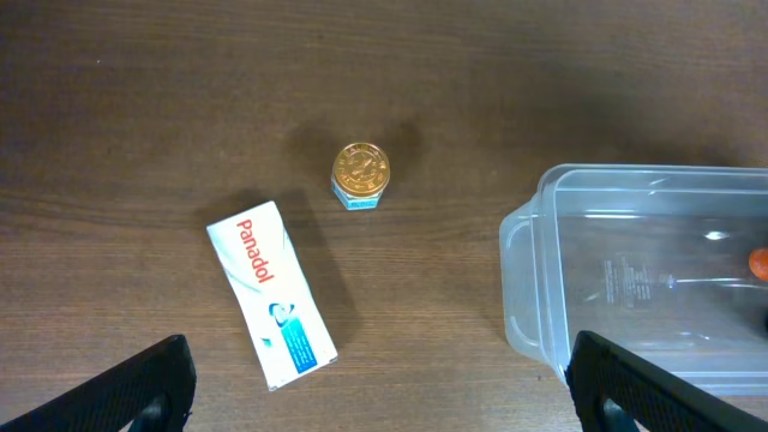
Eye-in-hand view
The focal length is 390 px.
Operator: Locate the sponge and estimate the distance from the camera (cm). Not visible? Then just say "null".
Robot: null
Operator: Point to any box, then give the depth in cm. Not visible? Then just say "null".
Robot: (x=270, y=294), 26.5 centimetres
